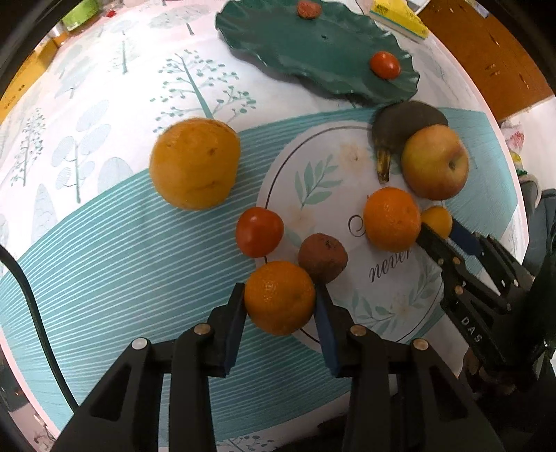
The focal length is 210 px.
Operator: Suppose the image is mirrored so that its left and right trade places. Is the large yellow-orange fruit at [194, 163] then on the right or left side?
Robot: right
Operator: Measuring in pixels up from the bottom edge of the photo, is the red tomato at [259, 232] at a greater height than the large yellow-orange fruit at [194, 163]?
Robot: no
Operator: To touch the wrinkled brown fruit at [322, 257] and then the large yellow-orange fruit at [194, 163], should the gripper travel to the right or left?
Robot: left
